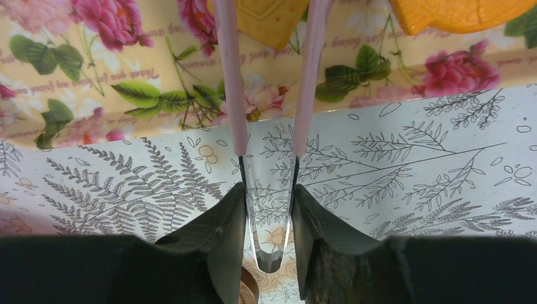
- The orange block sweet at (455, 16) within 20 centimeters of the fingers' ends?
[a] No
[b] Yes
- b
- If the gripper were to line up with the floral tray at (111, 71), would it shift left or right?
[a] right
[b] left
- b
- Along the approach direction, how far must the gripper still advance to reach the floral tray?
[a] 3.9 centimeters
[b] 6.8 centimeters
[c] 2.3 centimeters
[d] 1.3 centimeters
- a
